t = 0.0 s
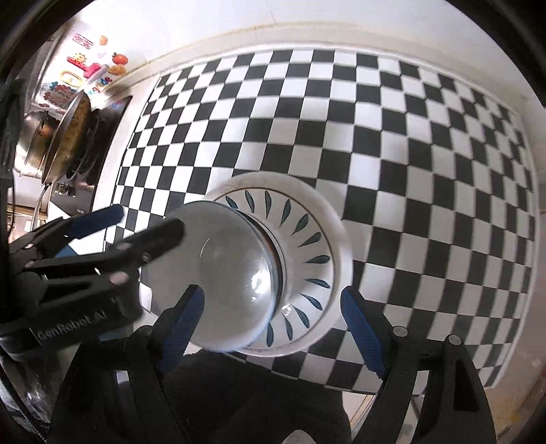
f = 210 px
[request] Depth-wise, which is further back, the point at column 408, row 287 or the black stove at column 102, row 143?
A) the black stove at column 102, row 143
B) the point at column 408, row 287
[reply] A
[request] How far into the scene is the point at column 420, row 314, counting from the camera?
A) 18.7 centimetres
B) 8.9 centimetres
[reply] A
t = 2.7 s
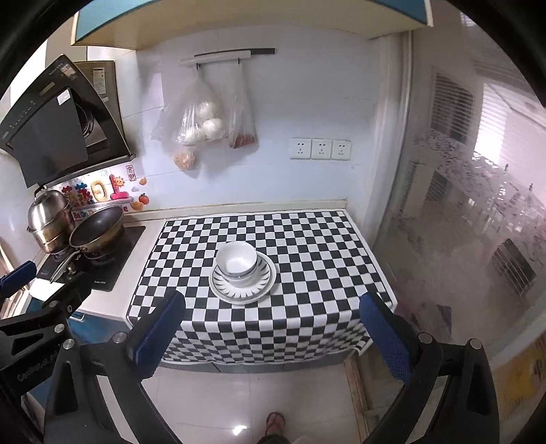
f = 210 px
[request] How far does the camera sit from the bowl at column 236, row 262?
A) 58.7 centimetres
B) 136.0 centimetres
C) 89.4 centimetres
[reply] A
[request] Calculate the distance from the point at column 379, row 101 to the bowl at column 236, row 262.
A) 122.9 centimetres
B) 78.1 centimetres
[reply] B
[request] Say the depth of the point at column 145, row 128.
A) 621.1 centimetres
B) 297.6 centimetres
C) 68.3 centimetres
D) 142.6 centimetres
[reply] C
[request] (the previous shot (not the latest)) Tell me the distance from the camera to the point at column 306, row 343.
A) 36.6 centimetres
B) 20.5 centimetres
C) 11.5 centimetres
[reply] B
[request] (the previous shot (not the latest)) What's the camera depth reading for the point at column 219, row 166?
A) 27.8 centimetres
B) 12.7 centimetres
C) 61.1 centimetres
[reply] A
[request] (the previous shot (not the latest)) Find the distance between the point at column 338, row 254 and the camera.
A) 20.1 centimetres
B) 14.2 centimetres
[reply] A
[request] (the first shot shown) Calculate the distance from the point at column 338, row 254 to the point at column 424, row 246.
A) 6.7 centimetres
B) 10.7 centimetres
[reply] B
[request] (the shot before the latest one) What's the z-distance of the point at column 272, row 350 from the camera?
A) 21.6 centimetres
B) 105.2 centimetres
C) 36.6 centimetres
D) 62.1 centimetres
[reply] A
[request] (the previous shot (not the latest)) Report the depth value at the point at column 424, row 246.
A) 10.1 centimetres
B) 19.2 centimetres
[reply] B
